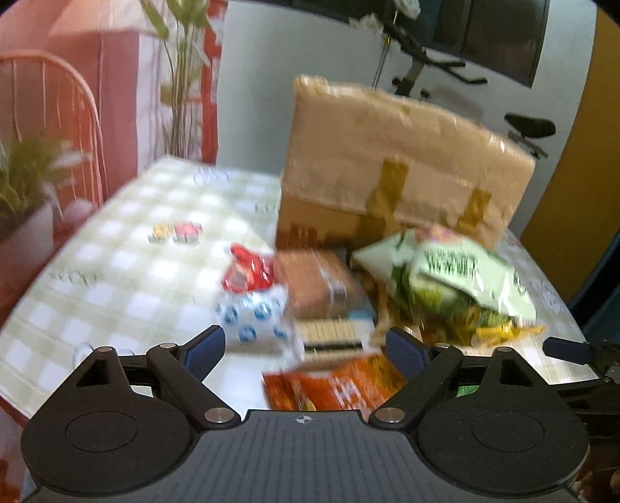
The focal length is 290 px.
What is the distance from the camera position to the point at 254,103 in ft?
3.714

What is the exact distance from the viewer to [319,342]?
0.269 meters

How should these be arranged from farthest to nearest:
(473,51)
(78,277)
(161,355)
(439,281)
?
(473,51) > (78,277) > (439,281) > (161,355)

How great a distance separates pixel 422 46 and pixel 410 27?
15.8 centimetres

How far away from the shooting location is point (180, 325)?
10.88 inches

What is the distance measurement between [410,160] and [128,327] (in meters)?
0.345

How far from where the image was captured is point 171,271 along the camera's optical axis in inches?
12.98

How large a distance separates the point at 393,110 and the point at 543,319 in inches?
16.91

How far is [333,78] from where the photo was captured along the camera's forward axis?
1.314 m

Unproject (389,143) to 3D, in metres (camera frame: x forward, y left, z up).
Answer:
(0.272, -0.087, 0.122)

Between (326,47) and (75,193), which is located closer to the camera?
(75,193)

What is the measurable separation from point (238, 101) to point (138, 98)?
2.378 ft

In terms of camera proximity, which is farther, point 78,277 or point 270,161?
point 270,161

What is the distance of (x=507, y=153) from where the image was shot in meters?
0.246

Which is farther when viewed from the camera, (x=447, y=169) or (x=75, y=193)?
(x=75, y=193)

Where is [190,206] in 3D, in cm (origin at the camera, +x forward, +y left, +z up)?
(44.4, 18.6, 9.1)

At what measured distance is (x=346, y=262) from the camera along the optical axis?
364 mm

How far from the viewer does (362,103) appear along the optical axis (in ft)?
0.828

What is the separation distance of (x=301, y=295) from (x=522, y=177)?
29.2cm

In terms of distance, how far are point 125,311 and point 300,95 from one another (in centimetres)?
29.6

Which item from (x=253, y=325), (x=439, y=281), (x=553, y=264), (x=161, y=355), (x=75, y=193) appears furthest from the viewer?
(x=553, y=264)

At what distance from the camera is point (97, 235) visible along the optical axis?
35.3 cm

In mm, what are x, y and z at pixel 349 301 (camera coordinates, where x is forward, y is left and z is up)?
(297, -46, -40)
